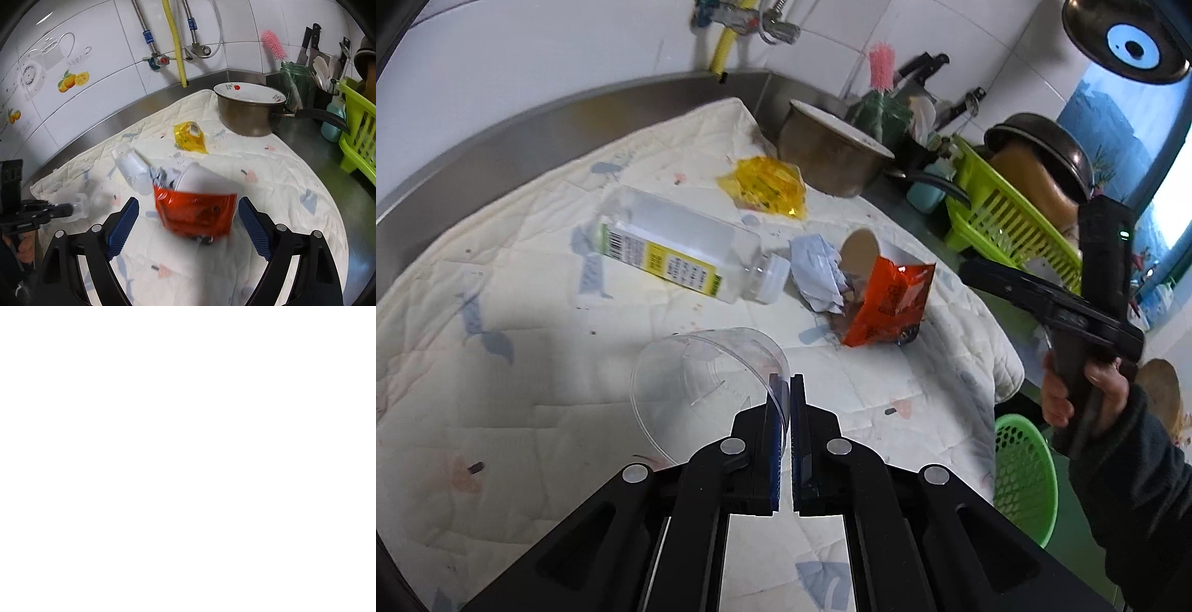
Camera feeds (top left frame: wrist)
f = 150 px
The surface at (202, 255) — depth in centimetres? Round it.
17 centimetres or so.
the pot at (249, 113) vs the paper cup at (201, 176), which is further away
That would be the pot.
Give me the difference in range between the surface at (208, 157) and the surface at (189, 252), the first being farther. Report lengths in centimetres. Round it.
About 13 centimetres further away.
